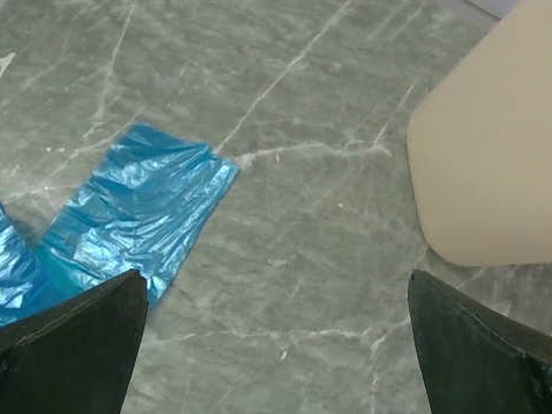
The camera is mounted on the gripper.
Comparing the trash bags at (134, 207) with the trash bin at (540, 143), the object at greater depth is the trash bags.
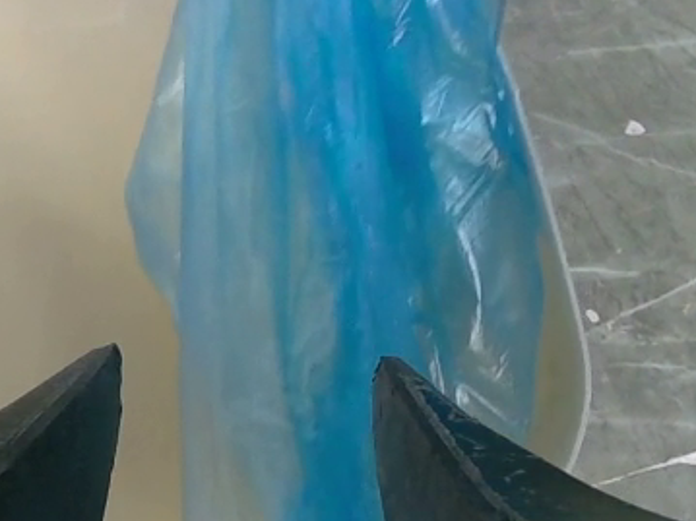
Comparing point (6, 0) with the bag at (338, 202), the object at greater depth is point (6, 0).
